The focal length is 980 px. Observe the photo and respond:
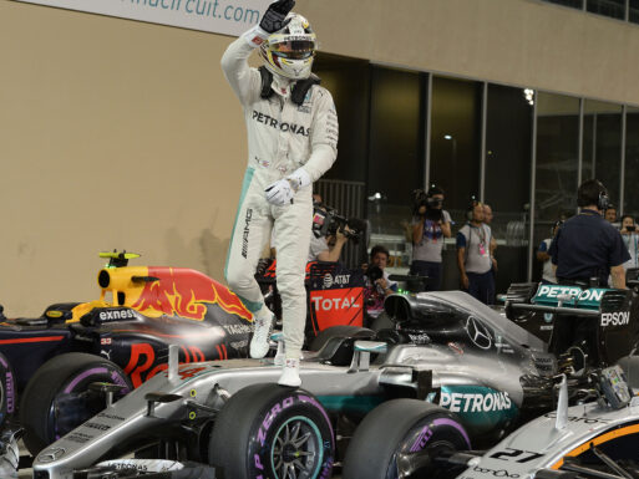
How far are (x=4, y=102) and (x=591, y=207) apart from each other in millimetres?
5689

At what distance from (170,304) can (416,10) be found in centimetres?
787

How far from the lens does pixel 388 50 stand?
43.2 feet

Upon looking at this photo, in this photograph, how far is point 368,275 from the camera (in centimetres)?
987

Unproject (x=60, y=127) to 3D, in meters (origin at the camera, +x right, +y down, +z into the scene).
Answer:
(-2.65, -1.15, 10.00)

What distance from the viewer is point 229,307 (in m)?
7.09

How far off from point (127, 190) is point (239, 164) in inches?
64.3

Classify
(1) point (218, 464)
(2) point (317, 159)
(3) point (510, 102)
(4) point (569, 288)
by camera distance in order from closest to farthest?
(1) point (218, 464), (2) point (317, 159), (4) point (569, 288), (3) point (510, 102)

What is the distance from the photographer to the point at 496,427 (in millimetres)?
5734

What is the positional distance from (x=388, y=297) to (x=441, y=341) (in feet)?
1.34

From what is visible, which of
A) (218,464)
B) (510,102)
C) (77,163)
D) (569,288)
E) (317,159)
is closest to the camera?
(218,464)

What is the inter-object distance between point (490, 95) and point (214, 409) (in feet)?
36.6

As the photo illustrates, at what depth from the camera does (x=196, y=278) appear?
23.3ft

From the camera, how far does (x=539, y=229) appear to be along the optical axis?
15961mm

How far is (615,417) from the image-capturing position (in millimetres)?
4345

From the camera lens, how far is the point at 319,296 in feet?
28.3

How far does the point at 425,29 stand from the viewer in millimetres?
13643

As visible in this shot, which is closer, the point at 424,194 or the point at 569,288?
the point at 569,288

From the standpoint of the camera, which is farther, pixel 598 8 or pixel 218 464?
pixel 598 8

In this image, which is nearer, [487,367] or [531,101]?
[487,367]

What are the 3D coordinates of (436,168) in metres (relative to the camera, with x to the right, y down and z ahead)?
(1.69, -1.02, 14.22)

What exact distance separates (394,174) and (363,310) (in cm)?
493

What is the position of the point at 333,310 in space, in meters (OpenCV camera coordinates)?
(0.12, 0.63, 8.69)
